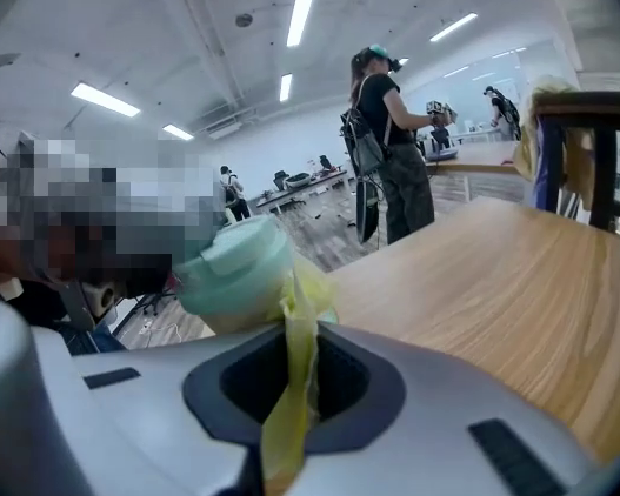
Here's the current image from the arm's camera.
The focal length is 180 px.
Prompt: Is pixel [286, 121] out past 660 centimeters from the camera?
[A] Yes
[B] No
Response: [B]

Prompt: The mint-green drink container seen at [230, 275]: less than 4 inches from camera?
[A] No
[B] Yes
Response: [B]

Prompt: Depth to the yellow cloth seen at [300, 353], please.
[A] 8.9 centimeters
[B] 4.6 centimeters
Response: [A]

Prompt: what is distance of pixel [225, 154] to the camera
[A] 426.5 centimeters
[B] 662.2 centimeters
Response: [A]

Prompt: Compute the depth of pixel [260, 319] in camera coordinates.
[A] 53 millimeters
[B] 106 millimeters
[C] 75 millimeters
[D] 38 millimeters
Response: [B]

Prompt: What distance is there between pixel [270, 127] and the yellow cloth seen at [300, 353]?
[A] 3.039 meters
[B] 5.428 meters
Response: [B]

